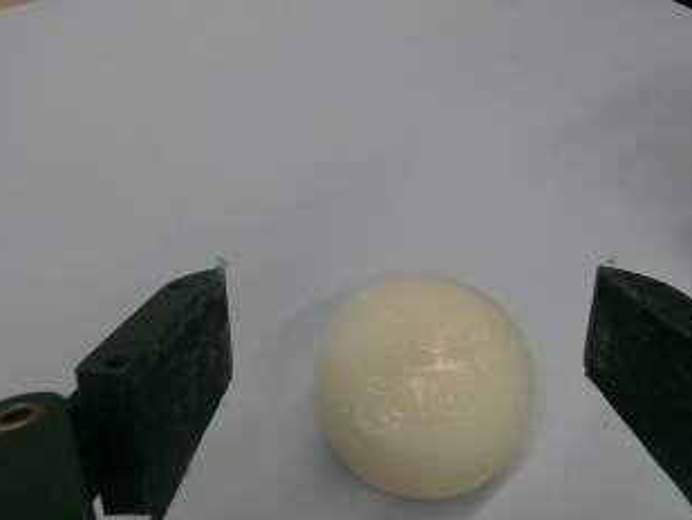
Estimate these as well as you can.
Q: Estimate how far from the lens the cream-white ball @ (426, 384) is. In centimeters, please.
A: 13.6 cm
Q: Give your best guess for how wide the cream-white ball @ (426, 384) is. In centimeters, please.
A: 6.4 cm
